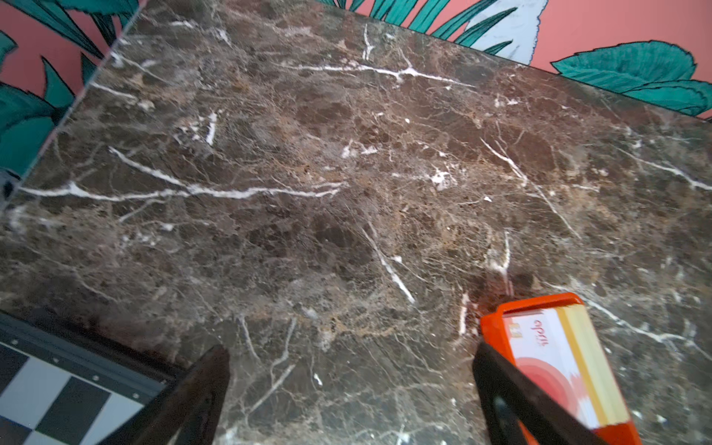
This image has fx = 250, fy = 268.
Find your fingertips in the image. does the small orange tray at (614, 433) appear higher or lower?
lower
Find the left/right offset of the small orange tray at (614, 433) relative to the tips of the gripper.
right: 222 mm
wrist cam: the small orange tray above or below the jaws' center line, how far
down: 157 mm
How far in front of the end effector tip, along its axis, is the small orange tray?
roughly 45 mm
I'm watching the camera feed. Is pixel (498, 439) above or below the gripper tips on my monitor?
below
